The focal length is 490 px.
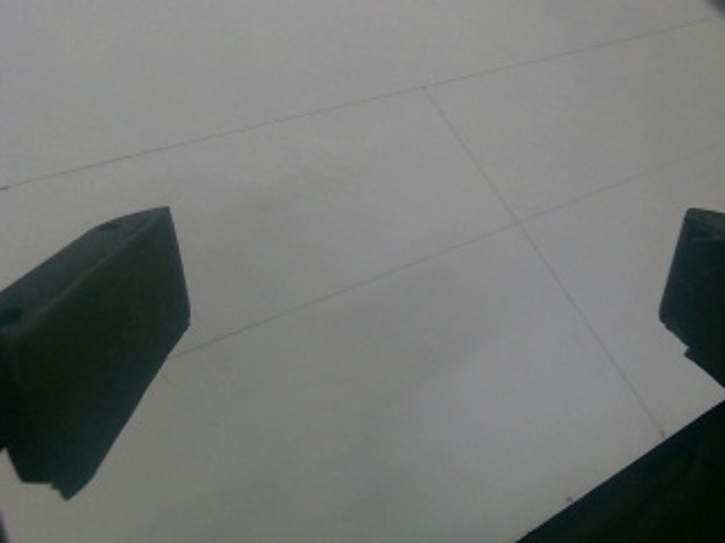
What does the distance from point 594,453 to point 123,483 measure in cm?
16.4

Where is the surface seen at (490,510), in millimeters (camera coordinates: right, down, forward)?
(44, 83, 167)

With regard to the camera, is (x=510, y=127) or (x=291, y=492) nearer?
(x=291, y=492)

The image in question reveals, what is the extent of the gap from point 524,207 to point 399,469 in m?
0.134

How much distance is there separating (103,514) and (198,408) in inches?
1.56

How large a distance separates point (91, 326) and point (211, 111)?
18.8 centimetres

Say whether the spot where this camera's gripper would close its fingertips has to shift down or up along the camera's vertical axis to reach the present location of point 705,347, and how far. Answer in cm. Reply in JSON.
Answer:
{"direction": "down", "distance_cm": 1.7}

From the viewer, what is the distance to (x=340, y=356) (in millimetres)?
186

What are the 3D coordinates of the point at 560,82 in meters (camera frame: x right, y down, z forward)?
(0.116, -0.110, 0.279)

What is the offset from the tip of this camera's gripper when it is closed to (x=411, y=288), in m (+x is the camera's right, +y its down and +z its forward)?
(0.009, 0.012, 0.096)

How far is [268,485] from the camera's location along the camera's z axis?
0.533 ft

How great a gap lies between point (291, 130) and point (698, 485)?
22.5 cm

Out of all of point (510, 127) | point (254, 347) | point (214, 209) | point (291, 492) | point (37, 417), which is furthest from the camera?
point (510, 127)

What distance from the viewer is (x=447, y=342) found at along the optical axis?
0.637ft

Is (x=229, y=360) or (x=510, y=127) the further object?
(x=510, y=127)

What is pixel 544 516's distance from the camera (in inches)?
6.61

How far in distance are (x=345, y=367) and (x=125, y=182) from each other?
0.392 feet

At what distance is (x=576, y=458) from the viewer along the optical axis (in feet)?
0.588

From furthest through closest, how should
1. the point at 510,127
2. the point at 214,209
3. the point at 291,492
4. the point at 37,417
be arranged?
1. the point at 510,127
2. the point at 214,209
3. the point at 291,492
4. the point at 37,417

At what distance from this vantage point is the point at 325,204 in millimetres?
217

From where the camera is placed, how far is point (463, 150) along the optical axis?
0.244 metres

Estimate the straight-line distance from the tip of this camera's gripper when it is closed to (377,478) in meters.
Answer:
0.097

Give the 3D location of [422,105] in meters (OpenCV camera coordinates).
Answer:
(0.032, -0.087, 0.254)

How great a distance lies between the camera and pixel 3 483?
0.153 meters

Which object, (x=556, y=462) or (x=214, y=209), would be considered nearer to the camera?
(x=556, y=462)

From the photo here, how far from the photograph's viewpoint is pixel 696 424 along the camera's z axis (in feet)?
0.621

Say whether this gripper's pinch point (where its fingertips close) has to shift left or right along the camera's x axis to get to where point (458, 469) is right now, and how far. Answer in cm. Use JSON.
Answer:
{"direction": "right", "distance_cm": 2.3}
